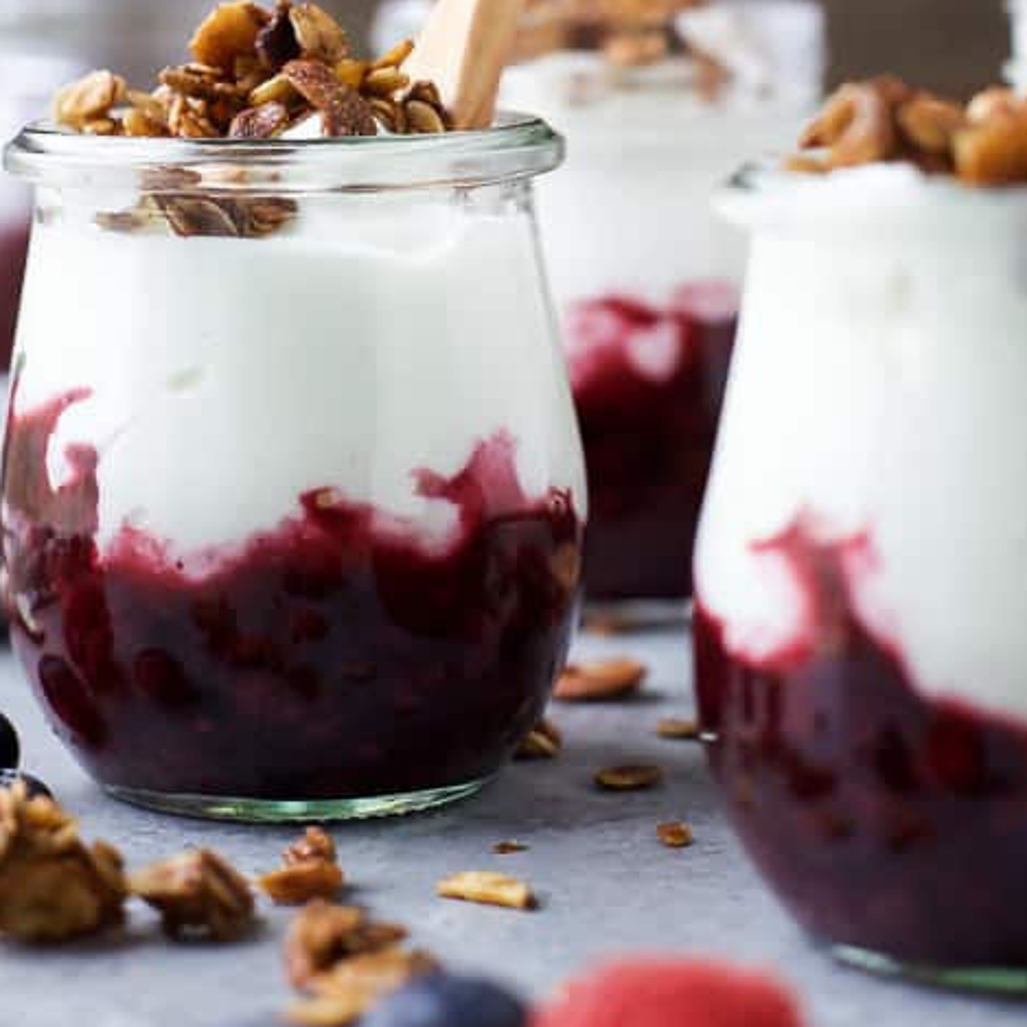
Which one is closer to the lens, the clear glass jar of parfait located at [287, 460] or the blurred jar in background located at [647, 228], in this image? clear glass jar of parfait
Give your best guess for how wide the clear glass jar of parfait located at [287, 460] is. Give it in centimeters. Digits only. 6.6
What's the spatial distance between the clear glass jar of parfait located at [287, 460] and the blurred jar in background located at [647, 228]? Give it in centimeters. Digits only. 12.6
